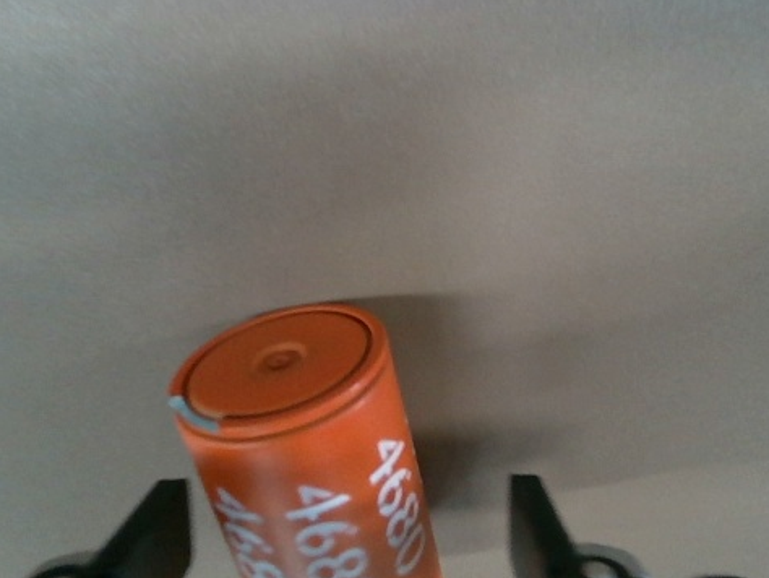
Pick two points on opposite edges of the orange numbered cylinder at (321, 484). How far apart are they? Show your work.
Physical size ≈ 4.2 cm
Edges: (215, 511), (415, 462)
Size in the image = √((415 − 215)² + (511 − 462)²) = 206 px
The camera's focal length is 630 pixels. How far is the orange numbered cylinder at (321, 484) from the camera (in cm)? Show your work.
Depth = focal length × physical size ÷ size in the image = 630 × 4.2 ÷ 206 = 12.8 cm
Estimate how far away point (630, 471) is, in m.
0.165
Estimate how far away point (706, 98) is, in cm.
12.6
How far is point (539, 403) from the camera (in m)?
0.157
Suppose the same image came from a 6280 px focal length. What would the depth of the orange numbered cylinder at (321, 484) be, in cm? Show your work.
Depth = focal length × physical size ÷ size in the image = 6280 × 4.2 ÷ 206 = 128.0 cm
